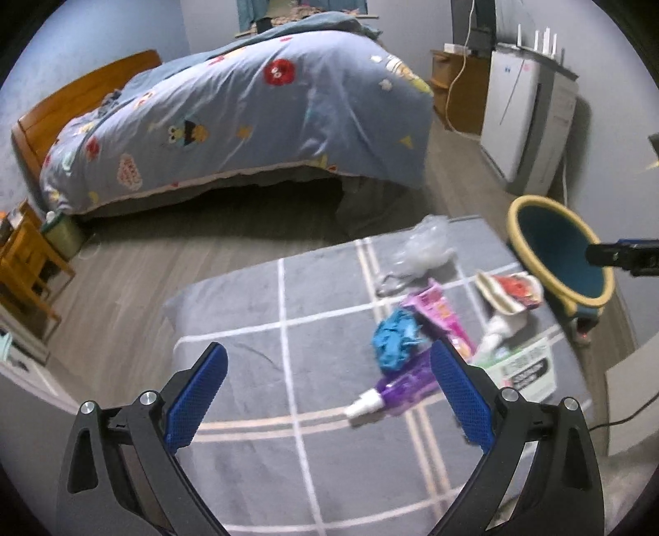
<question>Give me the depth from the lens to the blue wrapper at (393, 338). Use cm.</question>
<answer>24.6 centimeters</answer>
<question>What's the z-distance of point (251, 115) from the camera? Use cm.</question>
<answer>50.7 centimeters</answer>
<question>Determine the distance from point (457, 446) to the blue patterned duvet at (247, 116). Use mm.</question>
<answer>722 millimeters</answer>
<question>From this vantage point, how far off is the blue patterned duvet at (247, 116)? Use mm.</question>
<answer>509 millimeters</answer>
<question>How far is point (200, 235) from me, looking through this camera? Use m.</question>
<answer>0.776 meters</answer>
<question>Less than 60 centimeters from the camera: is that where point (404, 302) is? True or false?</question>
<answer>true</answer>
